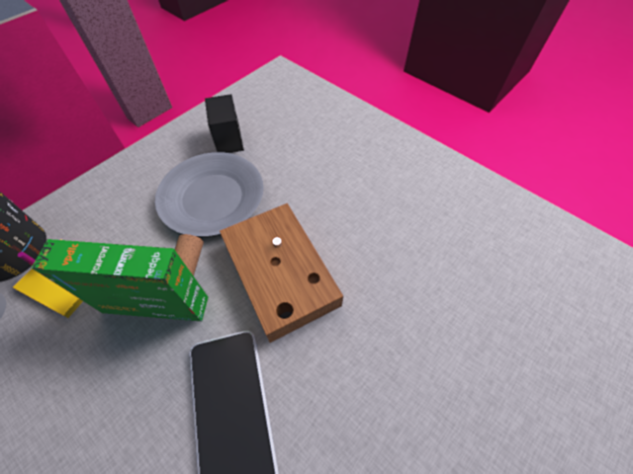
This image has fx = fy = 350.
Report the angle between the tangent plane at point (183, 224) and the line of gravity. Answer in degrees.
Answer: 69
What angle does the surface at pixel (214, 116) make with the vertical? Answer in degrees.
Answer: 90
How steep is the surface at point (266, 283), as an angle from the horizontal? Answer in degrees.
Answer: 0
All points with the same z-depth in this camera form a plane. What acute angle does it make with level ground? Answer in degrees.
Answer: 32
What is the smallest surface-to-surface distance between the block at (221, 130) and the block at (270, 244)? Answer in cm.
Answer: 15
